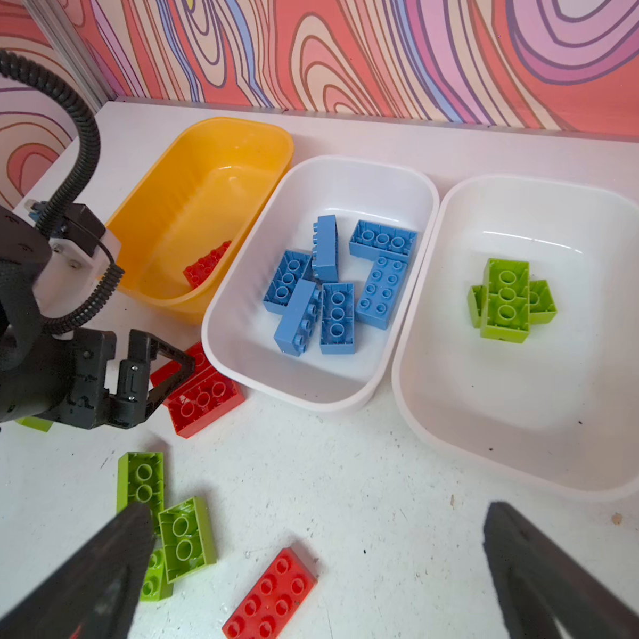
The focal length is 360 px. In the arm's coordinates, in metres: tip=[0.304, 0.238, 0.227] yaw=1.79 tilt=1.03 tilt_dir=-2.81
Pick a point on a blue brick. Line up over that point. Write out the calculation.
Blue brick: pixel (374, 311)
Spot straight below the gripper: (363, 540)
Gap right in the picture ≈ 0.025 m
Gap up in the picture ≈ 0.172 m
Picture right, in the arm's axes = (cos(yaw), sin(yaw)) = (cos(1.79), sin(1.79)) = (-0.217, 0.976)
Picture up, in the arm's axes = (-sin(yaw), cos(yaw)) = (-0.976, -0.217)
Move = gap right · picture right + gap up · picture up = 0.025 · (-0.217, 0.976) + 0.172 · (-0.976, -0.217) = (-0.173, -0.013) m
New position = tip + move = (0.304, 0.238) + (-0.173, -0.013) = (0.131, 0.225) m
Distance to move = √((-0.173)² + (-0.013)²) = 0.173 m
Lined up before the move (within 0.02 m)? 0.173 ≥ 0.02, so no
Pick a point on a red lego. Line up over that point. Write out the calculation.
Red lego: pixel (264, 613)
Spot straight below the gripper: (363, 540)
Gap right in the picture ≈ -0.071 m
Gap up in the picture ≈ -0.041 m
Picture right, in the arm's axes = (cos(yaw), sin(yaw)) = (cos(1.79), sin(1.79)) = (-0.217, 0.976)
Picture up, in the arm's axes = (-sin(yaw), cos(yaw)) = (-0.976, -0.217)
Move = gap right · picture right + gap up · picture up = -0.071 · (-0.217, 0.976) + (-0.041) · (-0.976, -0.217) = (0.055, -0.060) m
New position = tip + move = (0.304, 0.238) + (0.055, -0.060) = (0.359, 0.178) m
Distance to move = √(0.055² + (-0.060)²) = 0.081 m
Lined up before the move (within 0.02 m)? 0.081 ≥ 0.02, so no
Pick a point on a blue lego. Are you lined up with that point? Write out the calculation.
Blue lego: pixel (296, 262)
Spot straight below the gripper: (363, 540)
Gap right in the picture ≈ -0.049 m
Gap up in the picture ≈ 0.235 m
Picture right, in the arm's axes = (cos(yaw), sin(yaw)) = (cos(1.79), sin(1.79)) = (-0.217, 0.976)
Picture up, in the arm's axes = (-sin(yaw), cos(yaw)) = (-0.976, -0.217)
Move = gap right · picture right + gap up · picture up = -0.049 · (-0.217, 0.976) + 0.235 · (-0.976, -0.217) = (-0.219, -0.099) m
New position = tip + move = (0.304, 0.238) + (-0.219, -0.099) = (0.085, 0.139) m
Distance to move = √((-0.219)² + (-0.099)²) = 0.240 m
Lined up (within 0.02 m)? 0.240 ≥ 0.02, so no
